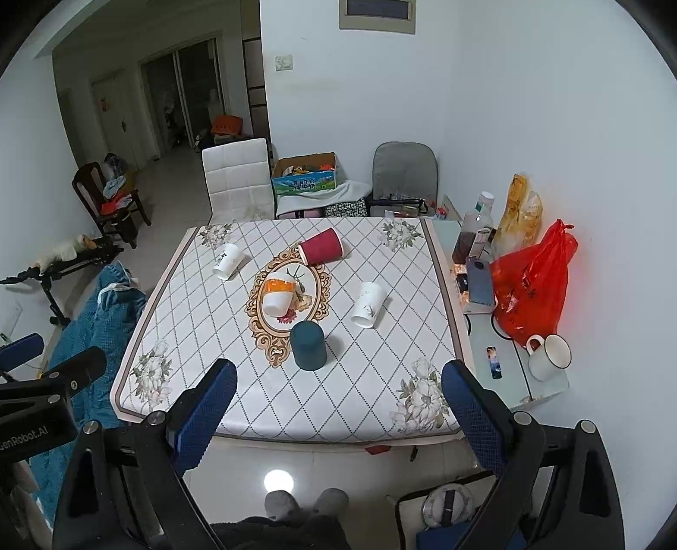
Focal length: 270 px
> Is the orange-and-white cup at (278, 294) less than 0.8 m away from where the picture was taken? (Y/N)
Y
> Measure the spot at (508, 374) to the enamel mug at (549, 357), straight line. No need to be exact. Reply in plain English.
0.11 m
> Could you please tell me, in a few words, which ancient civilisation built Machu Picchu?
The Inca civilisation
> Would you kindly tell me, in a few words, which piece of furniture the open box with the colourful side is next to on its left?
A white padded chair
> Report the depth value at the white cup at (368, 305). No need to be exact. Reply in plain English.
It's roughly 0.59 m from the lens.
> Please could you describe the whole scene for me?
A table with a white, diamond-patterned cloth stands in a room with pale walls, and several cups are scattered on it, some lying on their sides. Chairs and an open box are at the far side, while a bottle, bags and a mug sit on a surface to the right. Dark gripper parts with blue pads reach in from the bottom of the view.
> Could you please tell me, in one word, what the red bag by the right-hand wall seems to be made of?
Plastic
